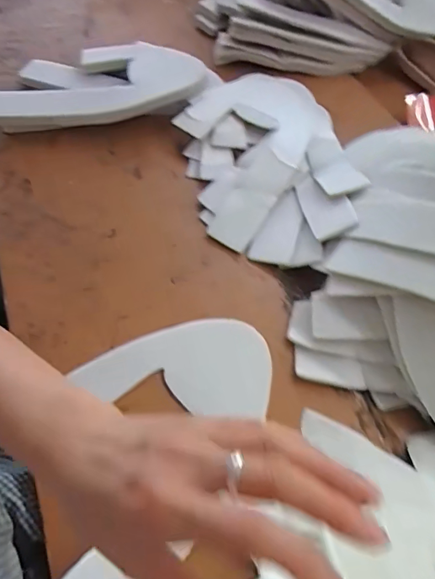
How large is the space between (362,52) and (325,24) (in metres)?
0.094

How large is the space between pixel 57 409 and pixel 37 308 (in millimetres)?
249

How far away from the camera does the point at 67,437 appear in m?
0.253

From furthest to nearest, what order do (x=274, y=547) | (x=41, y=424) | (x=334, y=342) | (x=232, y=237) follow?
(x=232, y=237) → (x=334, y=342) → (x=41, y=424) → (x=274, y=547)

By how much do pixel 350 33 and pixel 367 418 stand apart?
27.85 inches

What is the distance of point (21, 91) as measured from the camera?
2.071 feet

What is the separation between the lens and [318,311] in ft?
1.683

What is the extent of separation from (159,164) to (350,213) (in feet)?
0.926

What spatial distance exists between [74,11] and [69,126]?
0.392 m

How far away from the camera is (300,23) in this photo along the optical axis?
781 mm

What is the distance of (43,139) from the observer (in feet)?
2.116

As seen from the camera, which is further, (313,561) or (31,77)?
(31,77)

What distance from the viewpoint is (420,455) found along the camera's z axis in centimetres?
46.2

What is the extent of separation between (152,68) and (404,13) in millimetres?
493

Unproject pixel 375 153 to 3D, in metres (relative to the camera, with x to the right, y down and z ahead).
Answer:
(0.222, -0.194, 0.618)

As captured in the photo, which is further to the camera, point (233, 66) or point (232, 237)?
point (233, 66)

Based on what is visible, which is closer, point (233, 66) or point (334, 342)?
point (334, 342)

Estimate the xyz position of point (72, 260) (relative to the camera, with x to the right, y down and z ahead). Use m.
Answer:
(-0.182, -0.037, 0.537)

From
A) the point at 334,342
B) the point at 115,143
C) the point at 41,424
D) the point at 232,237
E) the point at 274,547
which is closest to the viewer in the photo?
the point at 274,547

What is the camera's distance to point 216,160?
636 millimetres

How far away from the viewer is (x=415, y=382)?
0.475 metres

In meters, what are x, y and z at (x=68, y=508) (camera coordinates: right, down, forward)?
(-0.079, 0.115, 0.235)

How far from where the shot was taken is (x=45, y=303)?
0.493 m
